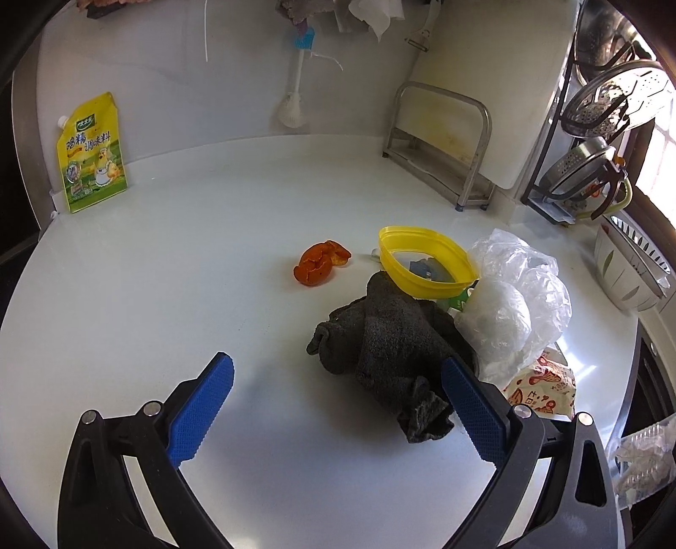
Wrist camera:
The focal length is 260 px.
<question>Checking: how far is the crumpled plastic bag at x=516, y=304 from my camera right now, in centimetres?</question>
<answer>Approx. 11.4 cm</answer>
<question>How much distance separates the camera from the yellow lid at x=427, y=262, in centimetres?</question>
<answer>Approx. 19.2 cm</answer>
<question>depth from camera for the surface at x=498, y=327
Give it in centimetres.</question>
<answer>Approx. 11.4 cm</answer>
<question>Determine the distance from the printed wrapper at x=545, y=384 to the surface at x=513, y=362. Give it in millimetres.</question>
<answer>Approx. 53 mm</answer>
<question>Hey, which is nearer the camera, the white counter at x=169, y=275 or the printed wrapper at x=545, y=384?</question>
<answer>The printed wrapper</answer>
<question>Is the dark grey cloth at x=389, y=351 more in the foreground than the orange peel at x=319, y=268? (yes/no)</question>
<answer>Yes</answer>
